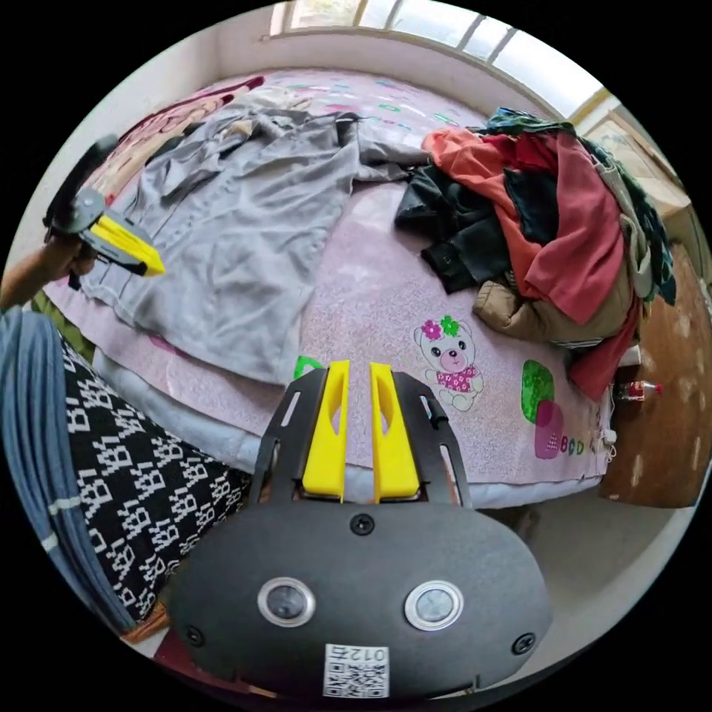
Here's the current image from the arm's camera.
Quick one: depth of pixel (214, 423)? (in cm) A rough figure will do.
approximately 22 cm
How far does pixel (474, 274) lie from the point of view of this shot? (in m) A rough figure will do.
approximately 0.31 m
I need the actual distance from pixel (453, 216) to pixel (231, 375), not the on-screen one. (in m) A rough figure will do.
approximately 0.43 m
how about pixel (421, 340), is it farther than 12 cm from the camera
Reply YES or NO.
YES
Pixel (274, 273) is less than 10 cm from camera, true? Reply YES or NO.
NO
